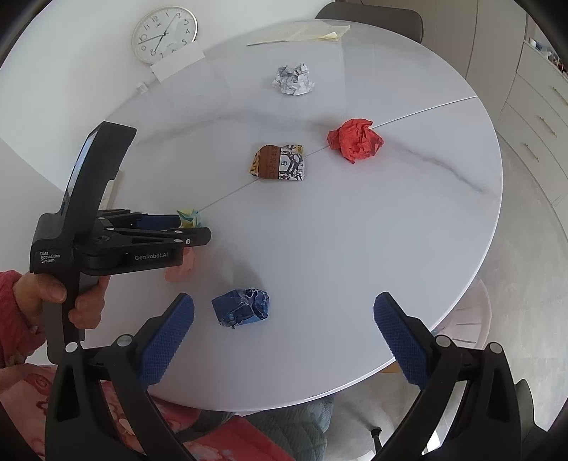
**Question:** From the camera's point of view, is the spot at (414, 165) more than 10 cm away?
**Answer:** yes

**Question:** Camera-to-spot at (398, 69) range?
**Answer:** 32.5 cm

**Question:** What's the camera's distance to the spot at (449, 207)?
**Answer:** 19.9 cm

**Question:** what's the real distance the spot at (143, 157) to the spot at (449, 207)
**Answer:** 52.0 cm

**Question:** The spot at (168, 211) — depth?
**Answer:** 28.4 cm

